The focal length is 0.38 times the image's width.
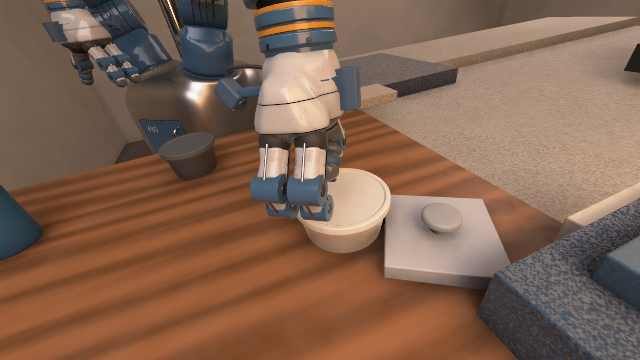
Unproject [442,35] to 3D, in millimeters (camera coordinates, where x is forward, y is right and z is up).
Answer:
(3470, 1643, 1938)

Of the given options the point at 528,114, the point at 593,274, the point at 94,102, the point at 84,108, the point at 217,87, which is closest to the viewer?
the point at 593,274

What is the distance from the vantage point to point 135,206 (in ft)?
1.366

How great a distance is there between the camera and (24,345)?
246 mm

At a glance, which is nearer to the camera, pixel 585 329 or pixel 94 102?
pixel 585 329

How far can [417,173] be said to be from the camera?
1.331 feet

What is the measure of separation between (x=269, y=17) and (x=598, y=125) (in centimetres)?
87.9

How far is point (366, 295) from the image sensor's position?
0.820 feet

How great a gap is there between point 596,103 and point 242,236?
104.5 centimetres

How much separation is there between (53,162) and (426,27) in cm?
393.4

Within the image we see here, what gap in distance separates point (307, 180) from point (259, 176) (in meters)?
0.039

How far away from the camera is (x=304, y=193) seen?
0.178m

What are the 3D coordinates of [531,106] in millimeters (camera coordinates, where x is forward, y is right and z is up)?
(789, 645, 224)

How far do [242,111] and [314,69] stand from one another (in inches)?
27.36

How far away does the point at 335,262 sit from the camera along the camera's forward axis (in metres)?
0.285

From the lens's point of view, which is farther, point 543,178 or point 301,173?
point 543,178

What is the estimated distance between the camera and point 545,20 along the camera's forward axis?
5.991ft

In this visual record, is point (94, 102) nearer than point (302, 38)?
No

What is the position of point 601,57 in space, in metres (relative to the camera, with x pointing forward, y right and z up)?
(1.125, 1.223, 0.532)

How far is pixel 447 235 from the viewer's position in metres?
0.274

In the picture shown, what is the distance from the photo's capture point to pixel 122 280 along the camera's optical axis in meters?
0.297

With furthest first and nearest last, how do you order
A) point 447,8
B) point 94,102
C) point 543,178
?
point 447,8 → point 94,102 → point 543,178

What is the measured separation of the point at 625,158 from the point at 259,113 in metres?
0.755
